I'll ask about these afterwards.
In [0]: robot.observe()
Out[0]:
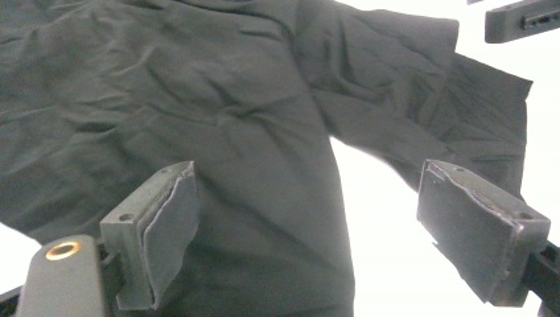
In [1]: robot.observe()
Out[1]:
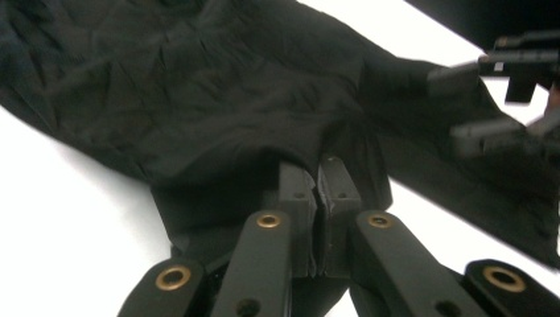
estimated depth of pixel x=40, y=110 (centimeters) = 17.6
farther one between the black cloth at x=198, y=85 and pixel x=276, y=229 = black cloth at x=198, y=85
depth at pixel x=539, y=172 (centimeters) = 23.4
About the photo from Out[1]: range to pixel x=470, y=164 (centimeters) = 24.0
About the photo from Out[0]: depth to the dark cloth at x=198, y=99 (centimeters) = 15.0
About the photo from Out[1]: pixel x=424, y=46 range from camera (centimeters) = 38.9
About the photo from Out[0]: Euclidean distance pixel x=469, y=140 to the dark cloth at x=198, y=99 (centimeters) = 17.2
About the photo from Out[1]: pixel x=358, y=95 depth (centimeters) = 26.7
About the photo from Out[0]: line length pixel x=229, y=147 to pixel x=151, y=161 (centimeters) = 3.6
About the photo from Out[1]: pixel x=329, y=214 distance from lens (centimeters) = 7.7
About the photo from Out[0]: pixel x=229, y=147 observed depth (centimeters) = 14.0
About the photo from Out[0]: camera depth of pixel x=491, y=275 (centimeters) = 6.7
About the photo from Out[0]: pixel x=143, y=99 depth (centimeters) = 14.8
